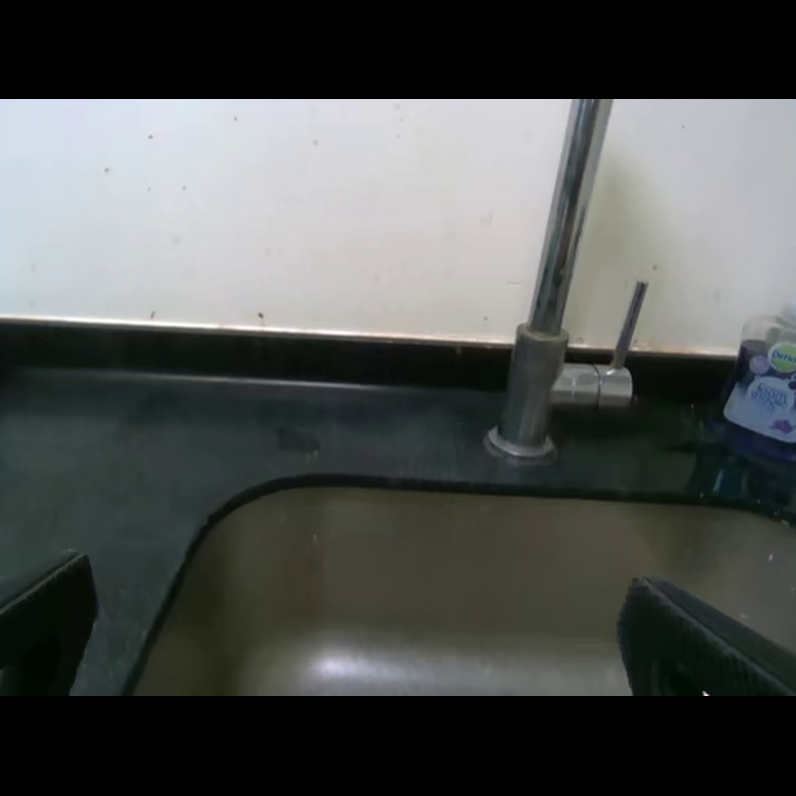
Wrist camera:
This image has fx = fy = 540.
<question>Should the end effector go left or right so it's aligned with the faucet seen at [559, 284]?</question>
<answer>Right</answer>
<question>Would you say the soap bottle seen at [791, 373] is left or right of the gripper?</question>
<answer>Right</answer>
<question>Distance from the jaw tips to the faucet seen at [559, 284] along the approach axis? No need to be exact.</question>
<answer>28 cm</answer>
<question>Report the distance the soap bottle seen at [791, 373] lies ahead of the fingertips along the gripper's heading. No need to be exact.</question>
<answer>29 cm</answer>
